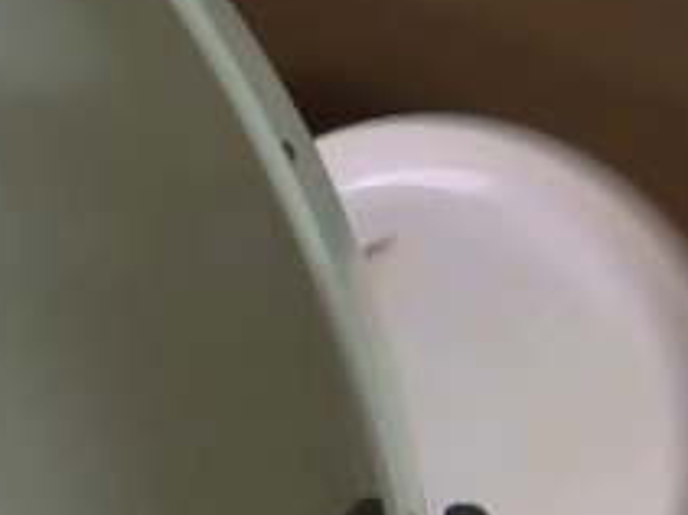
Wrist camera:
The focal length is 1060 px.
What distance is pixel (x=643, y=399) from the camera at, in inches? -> Pixel (x=643, y=399) sits 13.2 inches from the camera.
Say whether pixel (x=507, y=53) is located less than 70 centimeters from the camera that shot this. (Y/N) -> Y.
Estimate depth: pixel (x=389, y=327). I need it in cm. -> Along the camera's viewing axis, pixel (x=389, y=327) is 32.0 centimeters out.
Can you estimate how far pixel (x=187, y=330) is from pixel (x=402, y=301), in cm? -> The 3D distance between pixel (x=402, y=301) and pixel (x=187, y=330) comes to 21.4 centimeters.
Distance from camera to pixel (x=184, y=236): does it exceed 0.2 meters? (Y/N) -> N.
